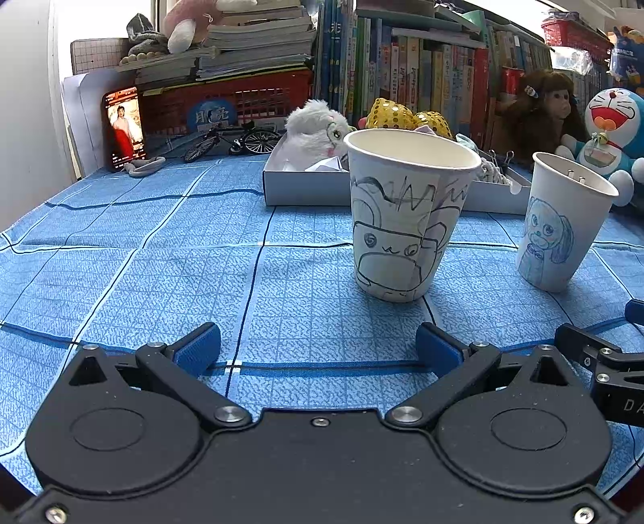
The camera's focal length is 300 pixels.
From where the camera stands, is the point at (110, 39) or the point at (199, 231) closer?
the point at (199, 231)
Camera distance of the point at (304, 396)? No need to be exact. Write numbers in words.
one hundred twenty-five millimetres
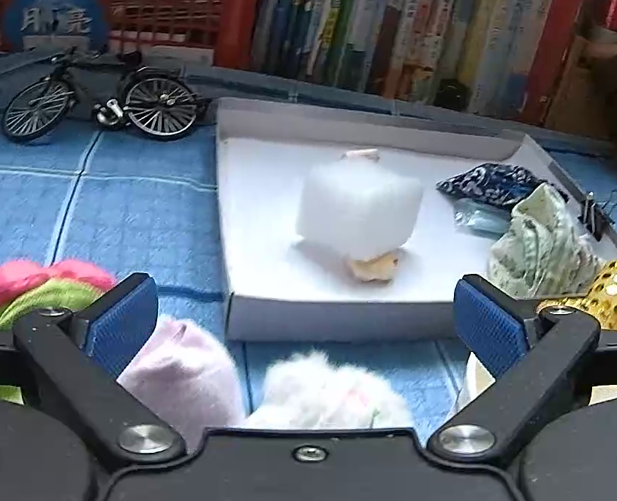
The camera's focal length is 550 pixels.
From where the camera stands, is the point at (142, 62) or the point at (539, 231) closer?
the point at (539, 231)
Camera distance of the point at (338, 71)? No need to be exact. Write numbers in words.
five hundred fifty-one millimetres
